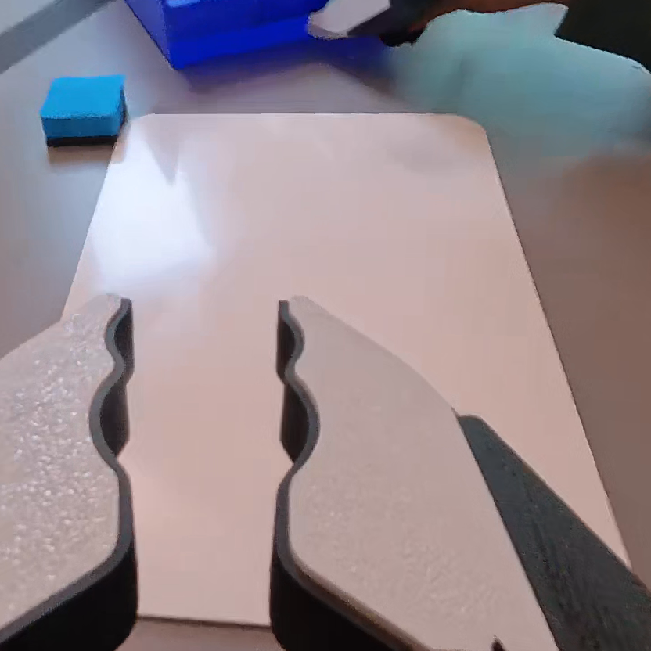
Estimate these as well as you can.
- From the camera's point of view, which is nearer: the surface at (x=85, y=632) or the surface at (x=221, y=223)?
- the surface at (x=85, y=632)
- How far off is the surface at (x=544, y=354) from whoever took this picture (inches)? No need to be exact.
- ~12 inches
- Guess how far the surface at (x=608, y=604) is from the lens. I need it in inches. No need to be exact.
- ~3 inches
